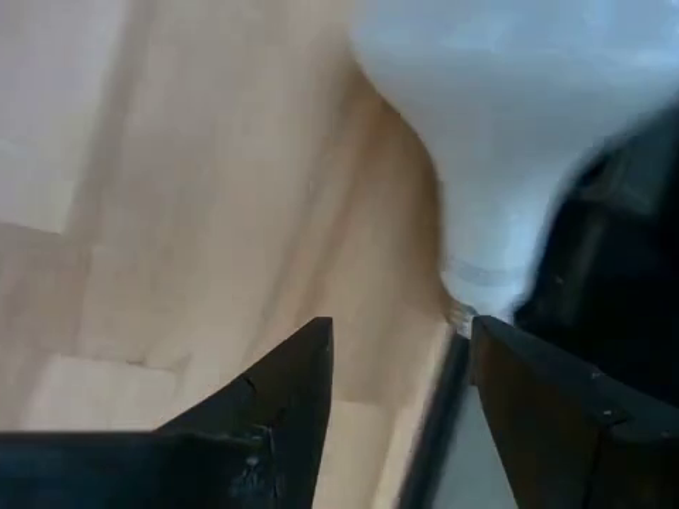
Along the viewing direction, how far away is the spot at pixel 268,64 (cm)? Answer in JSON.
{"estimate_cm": 14.6}

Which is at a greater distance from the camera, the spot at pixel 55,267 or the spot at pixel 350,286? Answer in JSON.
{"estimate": "spot at pixel 350,286"}

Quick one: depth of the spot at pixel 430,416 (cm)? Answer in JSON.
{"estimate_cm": 19.3}

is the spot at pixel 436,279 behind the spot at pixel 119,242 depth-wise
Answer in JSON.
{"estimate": true}

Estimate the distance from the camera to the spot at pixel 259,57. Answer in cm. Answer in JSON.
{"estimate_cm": 14.4}

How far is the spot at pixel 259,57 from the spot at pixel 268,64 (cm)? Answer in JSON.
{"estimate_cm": 0.3}

